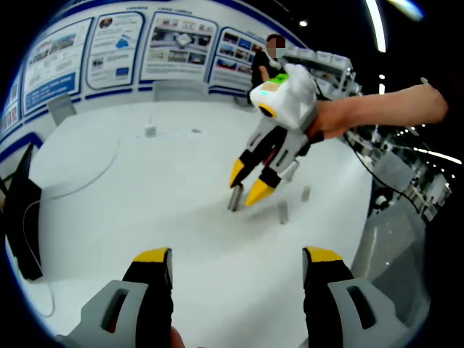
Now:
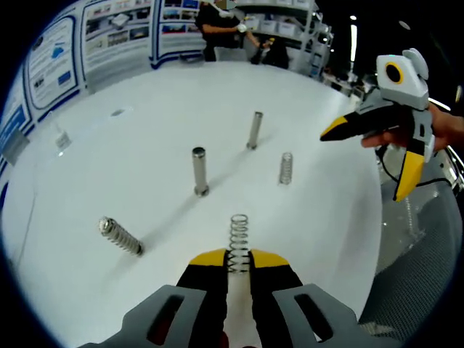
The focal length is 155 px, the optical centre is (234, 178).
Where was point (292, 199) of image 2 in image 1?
[307, 208]
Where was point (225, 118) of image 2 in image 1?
hidden
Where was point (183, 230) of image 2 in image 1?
[256, 206]
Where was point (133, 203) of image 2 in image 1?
[227, 189]
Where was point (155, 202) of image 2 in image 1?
hidden
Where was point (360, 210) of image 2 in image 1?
[346, 225]
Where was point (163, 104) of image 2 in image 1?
[232, 138]
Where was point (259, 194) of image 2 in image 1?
[291, 202]
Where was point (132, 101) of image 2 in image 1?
[205, 126]
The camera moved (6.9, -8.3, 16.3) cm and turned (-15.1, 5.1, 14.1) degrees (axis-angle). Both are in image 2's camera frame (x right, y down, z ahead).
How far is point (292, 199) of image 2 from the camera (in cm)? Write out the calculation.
In image 1: (307, 208)
Lens distortion: too large to triangulate
Depth ≈ 17.8 cm
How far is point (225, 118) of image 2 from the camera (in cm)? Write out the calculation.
In image 1: hidden, so can't triangulate
Depth ≈ 29.2 cm
